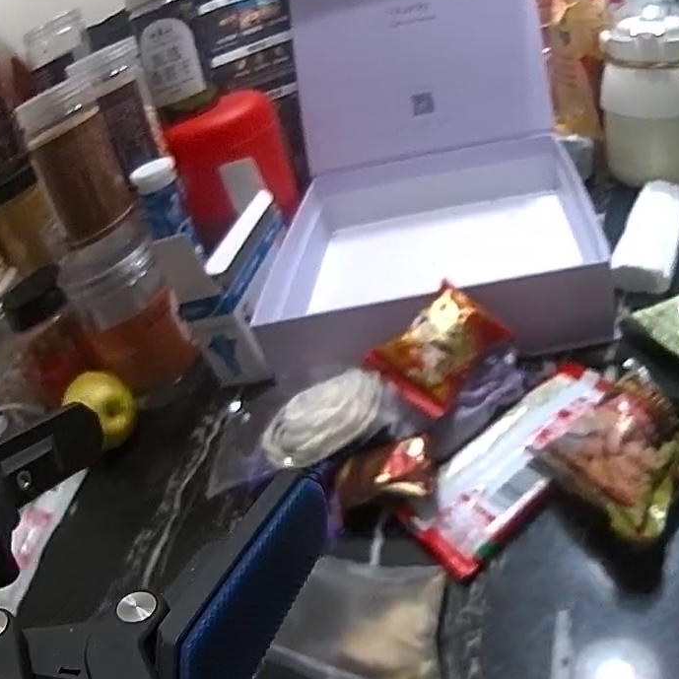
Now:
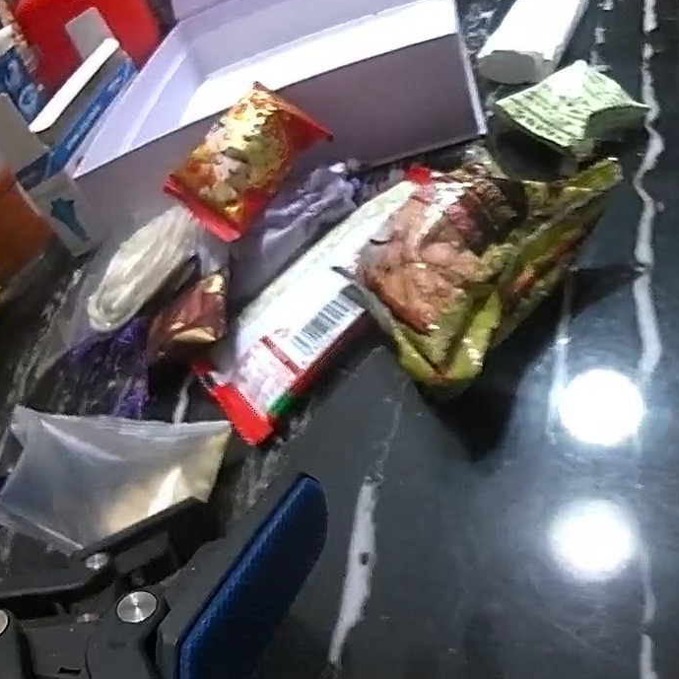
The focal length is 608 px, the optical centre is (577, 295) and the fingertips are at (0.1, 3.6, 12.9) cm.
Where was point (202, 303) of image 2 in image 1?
[404, 462]
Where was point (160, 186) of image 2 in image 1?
[356, 356]
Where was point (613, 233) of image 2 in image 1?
out of view
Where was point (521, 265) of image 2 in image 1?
out of view
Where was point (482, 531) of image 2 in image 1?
[654, 641]
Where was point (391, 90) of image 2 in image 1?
[553, 300]
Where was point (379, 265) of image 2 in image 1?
[580, 453]
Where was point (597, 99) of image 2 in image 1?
out of view
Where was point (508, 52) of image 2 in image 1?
[634, 268]
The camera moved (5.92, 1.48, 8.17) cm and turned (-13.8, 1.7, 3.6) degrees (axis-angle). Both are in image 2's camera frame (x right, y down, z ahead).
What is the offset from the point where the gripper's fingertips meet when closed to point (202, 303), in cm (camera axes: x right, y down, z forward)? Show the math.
In image 1: (404, 462)
Lens distortion: too large to triangulate
Depth by eye ≈ 20.8 cm
Right of the camera ≈ -14.9 cm
Down from the camera ≈ 0.3 cm
From the fingertips = (right, down, depth) - fingertips = (-14.9, 0.3, 20.8) - (0.1, 3.6, 12.9) = (-15.0, -3.3, 7.9) cm
If I closed now, would that point be between the fingertips? no
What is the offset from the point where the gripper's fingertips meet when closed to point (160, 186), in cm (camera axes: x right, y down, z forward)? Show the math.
In image 1: (356, 356)
Lens distortion: too large to triangulate
Depth by eye ≈ 25.4 cm
Right of the camera ≈ -21.3 cm
Down from the camera ≈ -5.6 cm
From the fingertips = (right, down, depth) - fingertips = (-21.3, -5.6, 25.4) - (0.1, 3.6, 12.9) = (-21.4, -9.2, 12.5) cm
If I closed now, would that point be between the fingertips? no
